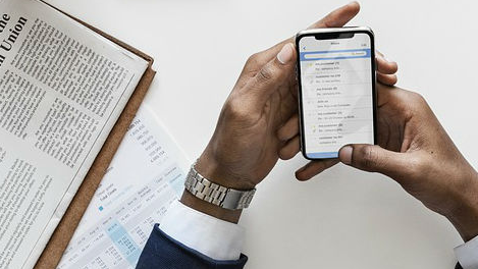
### width check, the black smartphone at column 335, row 90 vs 0.1 meters: is it wider
1) Yes 2) No
2)

### The length of the wristwatch is what?
1) 0.02 meters 2) 0.04 meters 3) 0.01 meters 4) 0.06 meters
4)

### Depth estimate for the white shirt cuff at column 203, row 232, please.
1) 1.77 meters 2) 1.03 meters
2)

